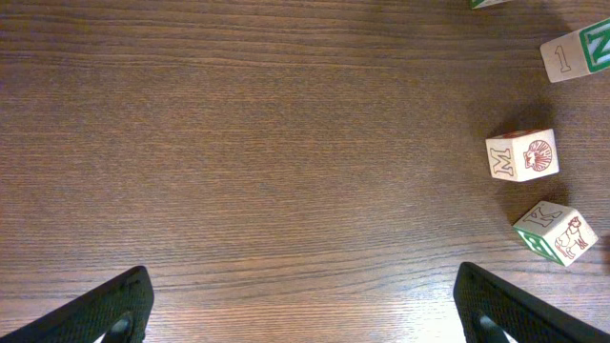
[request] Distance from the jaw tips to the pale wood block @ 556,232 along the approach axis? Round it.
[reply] approx. 10 cm
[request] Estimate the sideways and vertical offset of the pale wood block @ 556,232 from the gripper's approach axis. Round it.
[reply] right 17 cm / down 6 cm
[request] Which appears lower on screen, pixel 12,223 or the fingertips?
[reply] the fingertips
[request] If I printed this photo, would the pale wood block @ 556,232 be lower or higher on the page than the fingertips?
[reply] higher
